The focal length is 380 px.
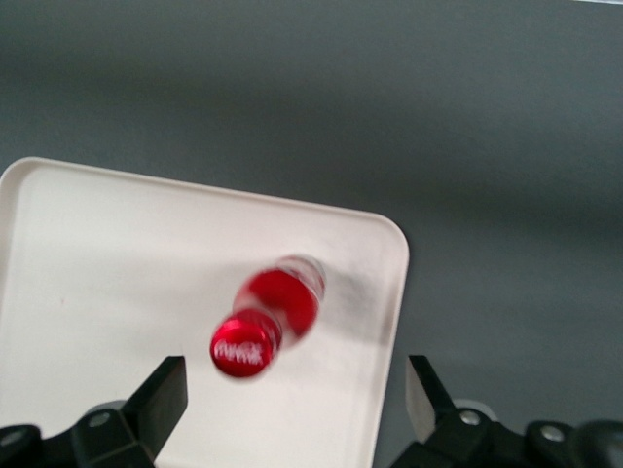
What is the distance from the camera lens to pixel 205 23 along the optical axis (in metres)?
0.33

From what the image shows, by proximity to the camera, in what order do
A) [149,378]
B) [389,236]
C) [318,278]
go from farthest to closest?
1. [389,236]
2. [318,278]
3. [149,378]

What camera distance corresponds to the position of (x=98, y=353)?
1.129 feet

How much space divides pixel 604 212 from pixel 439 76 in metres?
0.19

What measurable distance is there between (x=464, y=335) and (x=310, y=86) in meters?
0.26

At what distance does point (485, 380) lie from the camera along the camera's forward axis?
0.34 metres

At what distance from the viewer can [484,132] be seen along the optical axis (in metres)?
0.33

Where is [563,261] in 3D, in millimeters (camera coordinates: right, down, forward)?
(220, 24, 331)

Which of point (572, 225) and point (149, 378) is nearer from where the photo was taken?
point (149, 378)

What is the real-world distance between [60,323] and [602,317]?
492 millimetres

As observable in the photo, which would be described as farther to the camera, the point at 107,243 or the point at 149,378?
the point at 107,243

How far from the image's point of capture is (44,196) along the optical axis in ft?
1.12

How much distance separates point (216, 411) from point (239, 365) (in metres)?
0.21

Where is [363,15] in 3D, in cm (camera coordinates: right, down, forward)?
(4.2, -19.4, 32.9)

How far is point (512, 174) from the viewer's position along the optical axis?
0.33 metres

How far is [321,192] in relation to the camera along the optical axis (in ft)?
1.10

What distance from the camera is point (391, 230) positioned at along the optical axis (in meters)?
0.33
